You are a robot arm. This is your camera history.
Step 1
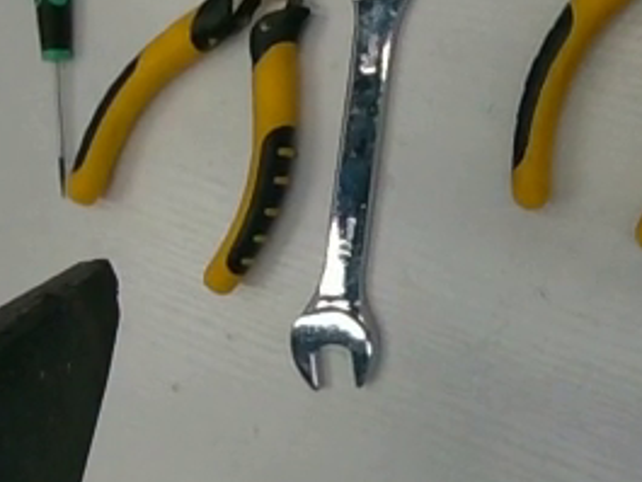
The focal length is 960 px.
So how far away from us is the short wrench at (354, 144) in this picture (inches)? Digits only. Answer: 11.9
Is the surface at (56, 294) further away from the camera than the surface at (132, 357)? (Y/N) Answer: N
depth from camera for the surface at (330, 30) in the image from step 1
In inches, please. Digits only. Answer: 12.1
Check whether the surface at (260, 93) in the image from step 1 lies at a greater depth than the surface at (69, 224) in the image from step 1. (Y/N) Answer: N
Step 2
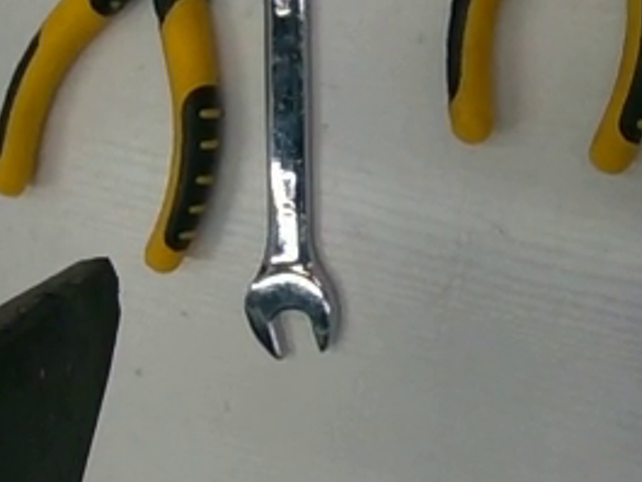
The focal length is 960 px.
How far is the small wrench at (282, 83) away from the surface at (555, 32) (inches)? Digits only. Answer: 3.2
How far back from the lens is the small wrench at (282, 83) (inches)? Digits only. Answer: 10.9
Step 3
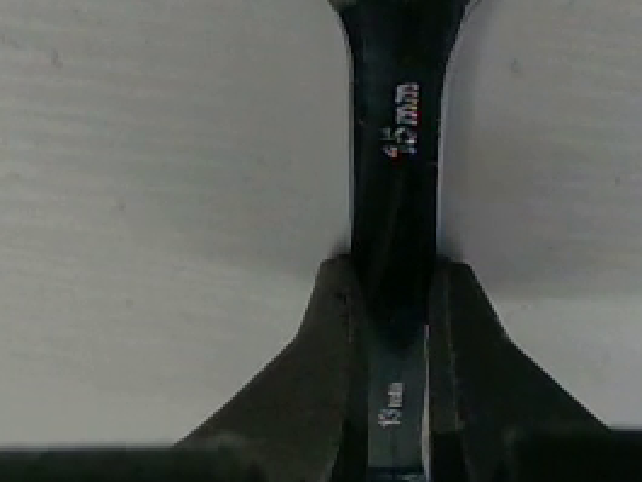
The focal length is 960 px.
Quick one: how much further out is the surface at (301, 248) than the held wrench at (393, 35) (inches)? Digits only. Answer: 1.3
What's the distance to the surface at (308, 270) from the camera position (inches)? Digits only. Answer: 6.0
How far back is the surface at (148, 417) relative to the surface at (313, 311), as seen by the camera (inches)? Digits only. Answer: 2.3
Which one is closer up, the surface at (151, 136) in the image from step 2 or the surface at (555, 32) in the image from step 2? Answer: surface at (555, 32) in the image from step 2
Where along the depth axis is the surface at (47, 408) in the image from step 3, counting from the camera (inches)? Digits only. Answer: 7.1
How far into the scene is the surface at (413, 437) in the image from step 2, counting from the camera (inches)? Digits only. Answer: 11.3
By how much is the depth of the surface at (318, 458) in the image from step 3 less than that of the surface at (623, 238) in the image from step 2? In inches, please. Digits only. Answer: 6.8
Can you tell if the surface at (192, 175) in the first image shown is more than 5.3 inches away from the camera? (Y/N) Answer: Y
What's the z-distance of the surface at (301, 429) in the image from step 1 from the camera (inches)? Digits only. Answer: 12.7
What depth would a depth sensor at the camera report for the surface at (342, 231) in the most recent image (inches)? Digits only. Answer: 5.7
